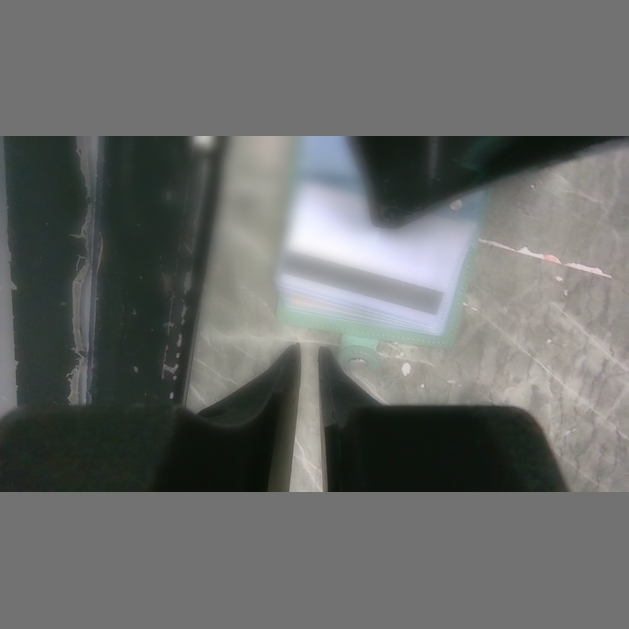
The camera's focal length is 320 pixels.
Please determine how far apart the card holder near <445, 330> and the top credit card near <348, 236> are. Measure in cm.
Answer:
The distance is about 7.9 cm.
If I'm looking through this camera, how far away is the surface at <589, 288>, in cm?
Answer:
Depth: 17.3 cm.
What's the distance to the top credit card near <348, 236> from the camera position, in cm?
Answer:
It's 16.8 cm away.
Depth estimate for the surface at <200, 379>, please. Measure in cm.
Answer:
I'd say 21.7 cm.
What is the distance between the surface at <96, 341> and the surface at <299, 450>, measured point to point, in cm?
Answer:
Just about 15.7 cm.
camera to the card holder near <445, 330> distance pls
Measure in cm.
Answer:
Around 18.6 cm.
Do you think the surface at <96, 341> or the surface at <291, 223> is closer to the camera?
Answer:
Going with the surface at <291, 223>.
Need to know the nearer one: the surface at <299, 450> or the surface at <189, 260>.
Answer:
That's the surface at <189, 260>.
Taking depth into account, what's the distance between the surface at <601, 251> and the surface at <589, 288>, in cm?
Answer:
I get 2.0 cm.
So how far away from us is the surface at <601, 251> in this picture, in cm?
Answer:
Somewhere near 16.7 cm.
